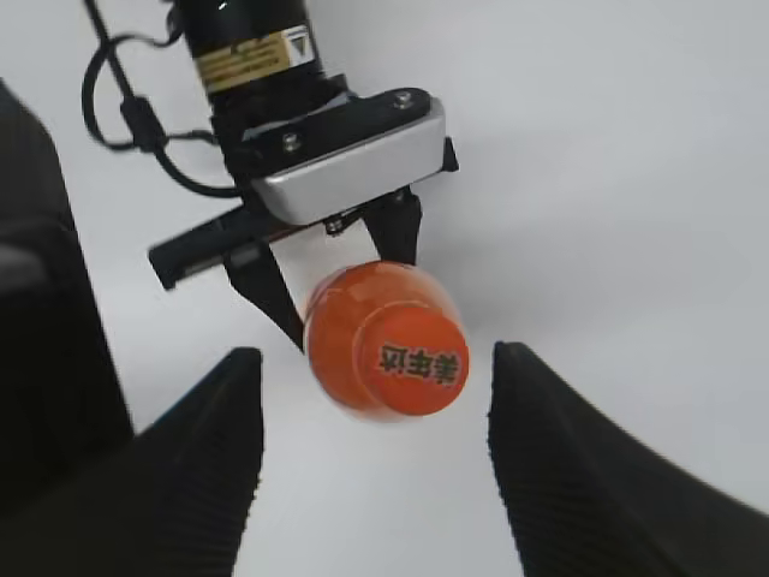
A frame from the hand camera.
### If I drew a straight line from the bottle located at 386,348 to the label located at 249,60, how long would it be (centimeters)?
15.4

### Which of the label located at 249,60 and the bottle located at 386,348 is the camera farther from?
label

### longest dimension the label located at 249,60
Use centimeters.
5.1

